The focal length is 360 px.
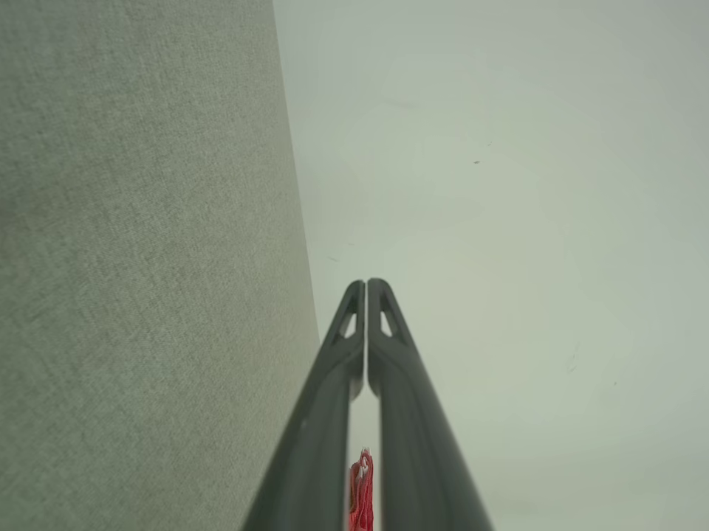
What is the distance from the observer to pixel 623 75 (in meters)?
0.381

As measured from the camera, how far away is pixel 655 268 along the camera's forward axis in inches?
17.06

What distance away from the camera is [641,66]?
1.232ft

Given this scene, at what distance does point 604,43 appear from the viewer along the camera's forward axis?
1.249 ft

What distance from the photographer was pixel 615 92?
0.386 m

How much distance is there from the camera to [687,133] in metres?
0.377
